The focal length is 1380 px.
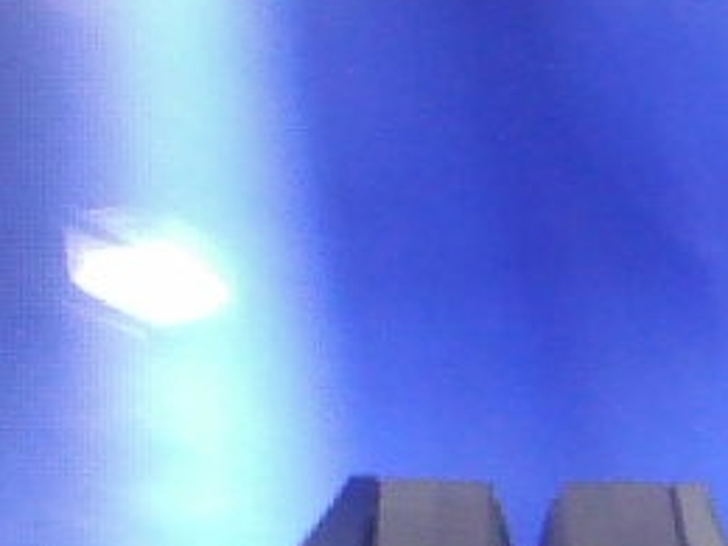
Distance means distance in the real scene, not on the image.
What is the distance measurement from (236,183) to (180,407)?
3.14 inches

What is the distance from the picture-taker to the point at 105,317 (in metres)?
0.40

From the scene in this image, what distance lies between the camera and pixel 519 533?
0.36 meters

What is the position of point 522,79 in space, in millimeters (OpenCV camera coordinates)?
(52, -64, 453)

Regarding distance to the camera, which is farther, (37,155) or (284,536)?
(37,155)

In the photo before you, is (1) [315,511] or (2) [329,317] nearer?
(1) [315,511]

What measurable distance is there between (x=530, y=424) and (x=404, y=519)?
276 millimetres

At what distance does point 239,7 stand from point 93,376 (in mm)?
149

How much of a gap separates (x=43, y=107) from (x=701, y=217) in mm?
209

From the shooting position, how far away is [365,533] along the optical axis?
10.3 centimetres

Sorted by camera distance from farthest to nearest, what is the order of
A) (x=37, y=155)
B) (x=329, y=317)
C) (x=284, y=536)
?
(x=37, y=155) → (x=329, y=317) → (x=284, y=536)

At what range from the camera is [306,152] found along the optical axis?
433 millimetres

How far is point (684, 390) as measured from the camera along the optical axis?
0.38m

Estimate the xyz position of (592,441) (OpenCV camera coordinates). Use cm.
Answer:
(6.2, 4.6, 37.1)

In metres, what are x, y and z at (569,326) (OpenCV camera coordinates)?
(0.060, 0.016, 0.396)

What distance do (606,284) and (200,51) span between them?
156 mm

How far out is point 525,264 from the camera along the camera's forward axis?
1.345ft

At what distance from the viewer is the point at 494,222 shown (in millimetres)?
419

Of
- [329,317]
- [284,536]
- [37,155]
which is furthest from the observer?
[37,155]

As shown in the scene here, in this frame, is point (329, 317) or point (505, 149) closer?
point (329, 317)

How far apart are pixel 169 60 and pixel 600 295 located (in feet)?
0.53

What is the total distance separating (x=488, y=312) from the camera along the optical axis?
400mm

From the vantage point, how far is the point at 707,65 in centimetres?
45.4
